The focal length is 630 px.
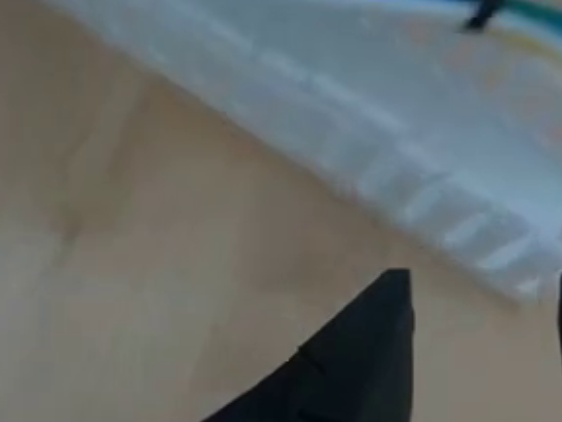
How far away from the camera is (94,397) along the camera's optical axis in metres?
0.193

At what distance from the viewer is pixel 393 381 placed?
0.074 meters

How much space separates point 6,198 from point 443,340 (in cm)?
14.3

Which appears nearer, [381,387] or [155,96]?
[381,387]

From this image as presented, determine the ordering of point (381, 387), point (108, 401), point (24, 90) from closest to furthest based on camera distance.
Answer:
1. point (381, 387)
2. point (108, 401)
3. point (24, 90)

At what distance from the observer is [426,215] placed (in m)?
0.217

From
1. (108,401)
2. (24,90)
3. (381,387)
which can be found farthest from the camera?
(24,90)

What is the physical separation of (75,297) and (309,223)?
0.241 feet

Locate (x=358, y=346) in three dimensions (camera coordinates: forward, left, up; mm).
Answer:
(74, -9, -16)

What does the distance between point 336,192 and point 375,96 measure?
38mm

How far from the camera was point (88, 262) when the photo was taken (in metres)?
0.206

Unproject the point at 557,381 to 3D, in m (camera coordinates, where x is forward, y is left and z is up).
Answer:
(0.207, -0.095, -0.060)

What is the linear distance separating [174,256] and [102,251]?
21 millimetres

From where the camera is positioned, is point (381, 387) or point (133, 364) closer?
point (381, 387)

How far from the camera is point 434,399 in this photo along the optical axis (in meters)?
0.201

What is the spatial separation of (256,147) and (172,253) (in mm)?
46

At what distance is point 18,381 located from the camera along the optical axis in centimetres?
19.3

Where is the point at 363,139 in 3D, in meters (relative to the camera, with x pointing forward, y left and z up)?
(0.214, -0.028, 0.024)

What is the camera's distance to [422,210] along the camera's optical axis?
0.216 meters

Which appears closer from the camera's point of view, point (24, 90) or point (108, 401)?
point (108, 401)

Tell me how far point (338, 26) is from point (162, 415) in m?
0.138

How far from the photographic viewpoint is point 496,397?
203 mm

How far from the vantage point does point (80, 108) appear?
22.4 cm
